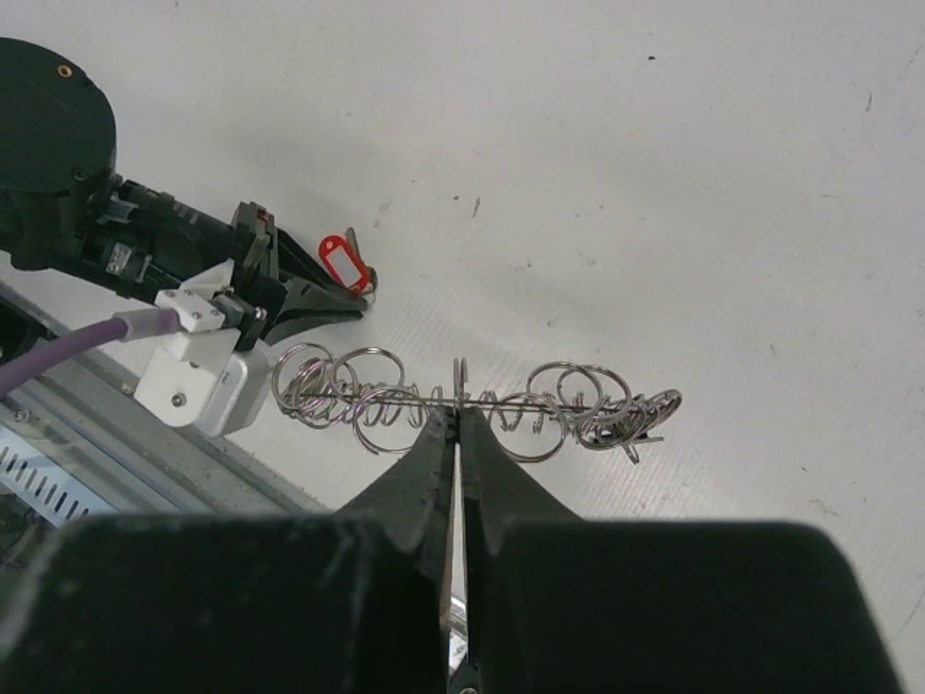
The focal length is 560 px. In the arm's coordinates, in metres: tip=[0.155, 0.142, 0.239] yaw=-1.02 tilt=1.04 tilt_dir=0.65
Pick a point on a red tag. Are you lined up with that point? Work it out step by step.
Red tag: at (338, 256)
Spot straight below the gripper: (517, 428)
Gap right in the picture: about -0.128 m
Gap up in the picture: about 0.123 m
Picture right, in the arm's axes = (cos(yaw), sin(yaw)) = (cos(-1.02), sin(-1.02)) = (0.523, -0.852)
Picture up, in the arm's axes = (-sin(yaw), cos(yaw)) = (0.852, 0.523)
Move = gap right * picture right + gap up * picture up = -0.128 * (0.523, -0.852) + 0.123 * (0.852, 0.523) = (0.038, 0.173) m
New position = tip + move = (0.155, 0.142) + (0.038, 0.173) = (0.193, 0.315) m
Distance to move = sqrt(0.038^2 + 0.173^2) = 0.177 m
Lined up (within 0.02 m)? 0.177 >= 0.02, so no
